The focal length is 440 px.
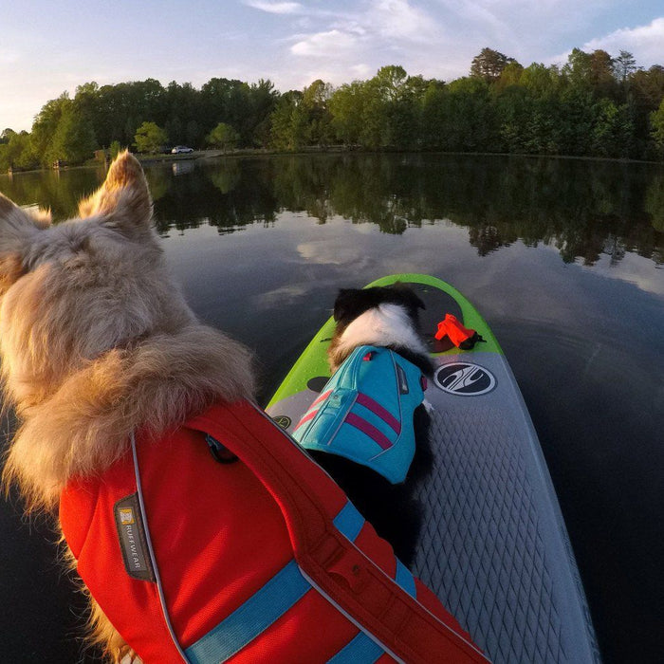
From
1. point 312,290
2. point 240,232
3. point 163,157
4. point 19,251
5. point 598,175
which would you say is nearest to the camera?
point 19,251

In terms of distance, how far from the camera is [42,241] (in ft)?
5.23

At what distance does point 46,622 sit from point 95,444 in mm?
2870

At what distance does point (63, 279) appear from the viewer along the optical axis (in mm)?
1471

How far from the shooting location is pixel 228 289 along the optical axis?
29.2 feet

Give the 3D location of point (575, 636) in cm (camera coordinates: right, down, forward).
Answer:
(125, 157, 225)

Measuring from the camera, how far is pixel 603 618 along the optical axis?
9.53 ft

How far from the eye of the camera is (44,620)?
10.3 ft

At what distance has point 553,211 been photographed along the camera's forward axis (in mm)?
16406

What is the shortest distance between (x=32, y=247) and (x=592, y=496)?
4439 mm

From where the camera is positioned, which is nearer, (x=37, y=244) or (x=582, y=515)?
(x=37, y=244)

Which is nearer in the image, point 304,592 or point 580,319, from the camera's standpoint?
point 304,592

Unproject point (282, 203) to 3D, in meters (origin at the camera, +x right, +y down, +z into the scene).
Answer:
(-2.22, -5.74, 19.53)

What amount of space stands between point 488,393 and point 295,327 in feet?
12.0

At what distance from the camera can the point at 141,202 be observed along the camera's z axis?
1907mm

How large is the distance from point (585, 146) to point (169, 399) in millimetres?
69146

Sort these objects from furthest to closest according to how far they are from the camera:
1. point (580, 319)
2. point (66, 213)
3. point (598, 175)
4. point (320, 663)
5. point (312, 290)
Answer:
point (598, 175)
point (66, 213)
point (312, 290)
point (580, 319)
point (320, 663)

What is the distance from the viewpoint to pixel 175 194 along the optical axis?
929 inches

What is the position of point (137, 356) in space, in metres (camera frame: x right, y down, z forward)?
(-0.61, 0.08, 1.37)

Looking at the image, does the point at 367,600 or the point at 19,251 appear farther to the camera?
the point at 19,251

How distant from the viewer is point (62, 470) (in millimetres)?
1337

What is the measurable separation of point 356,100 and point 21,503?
81797 mm

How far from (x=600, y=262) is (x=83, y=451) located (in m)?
11.3
